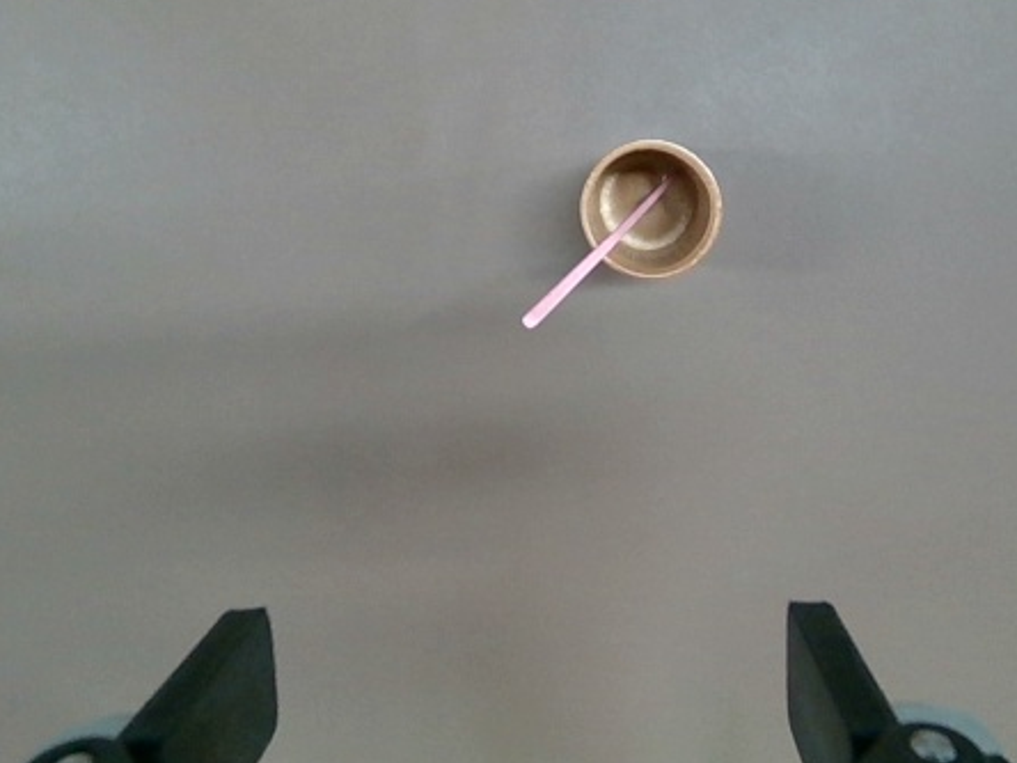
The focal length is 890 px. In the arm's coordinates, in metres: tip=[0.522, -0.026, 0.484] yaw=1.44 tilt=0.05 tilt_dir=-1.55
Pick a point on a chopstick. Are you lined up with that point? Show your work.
Chopstick: pixel (589, 269)
Where the gripper would land: (604, 298)
Offset right in the image ≈ -0.008 m
Offset up in the image ≈ 0.025 m
Image right, in the arm's axes = (cos(yaw), sin(yaw)) = (cos(1.44), sin(1.44)) = (0.130, 0.991)
Image up, in the arm's axes = (-sin(yaw), cos(yaw)) = (-0.991, 0.130)
Move = offset right × image right + offset up × image up = -0.008 × (0.130, 0.991) + 0.025 × (-0.991, 0.130) = (-0.026, -0.005) m
New position = tip + move = (0.522, -0.026) + (-0.026, -0.005) = (0.496, -0.031) m
Distance to move = √((-0.026)² + (-0.005)²) = 0.026 m
Lined up (within 0.02 m)? 0.026 ≥ 0.02, so no
